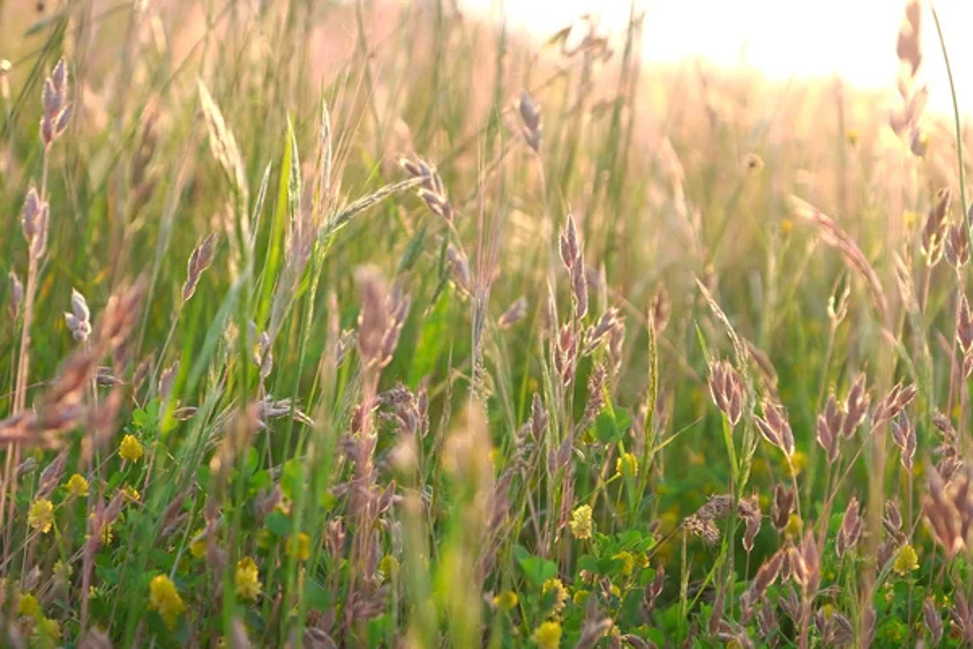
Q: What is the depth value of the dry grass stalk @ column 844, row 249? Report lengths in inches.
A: 16.4 inches
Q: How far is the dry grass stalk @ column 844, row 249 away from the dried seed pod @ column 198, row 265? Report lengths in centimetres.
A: 16.0 centimetres
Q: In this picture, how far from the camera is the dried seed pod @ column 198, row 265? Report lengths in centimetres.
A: 43.2 centimetres
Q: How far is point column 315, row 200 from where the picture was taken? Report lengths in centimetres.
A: 41.9 centimetres
